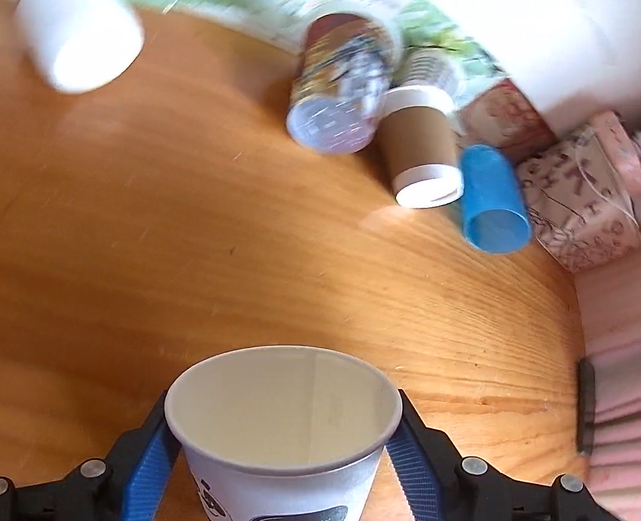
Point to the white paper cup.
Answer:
(285, 474)

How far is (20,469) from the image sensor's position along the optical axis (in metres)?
0.086

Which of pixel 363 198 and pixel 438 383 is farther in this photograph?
pixel 363 198

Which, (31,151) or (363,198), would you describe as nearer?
(31,151)

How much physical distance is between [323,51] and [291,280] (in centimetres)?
15.6

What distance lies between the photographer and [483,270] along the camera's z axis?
322 millimetres

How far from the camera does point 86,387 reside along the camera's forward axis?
118 mm

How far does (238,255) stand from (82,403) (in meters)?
0.107

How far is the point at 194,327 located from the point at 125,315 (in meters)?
0.033

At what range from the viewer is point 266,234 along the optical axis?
197 millimetres

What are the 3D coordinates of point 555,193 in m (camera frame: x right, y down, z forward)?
(0.342, -0.107, 0.430)

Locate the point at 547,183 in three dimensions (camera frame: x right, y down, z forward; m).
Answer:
(0.340, -0.123, 0.447)

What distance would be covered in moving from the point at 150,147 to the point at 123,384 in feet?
0.419

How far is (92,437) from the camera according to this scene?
0.110 m

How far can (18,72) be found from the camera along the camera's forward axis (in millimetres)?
143

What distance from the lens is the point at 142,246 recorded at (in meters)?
0.155

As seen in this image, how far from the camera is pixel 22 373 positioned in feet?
0.339

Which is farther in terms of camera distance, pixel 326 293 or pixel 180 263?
pixel 326 293
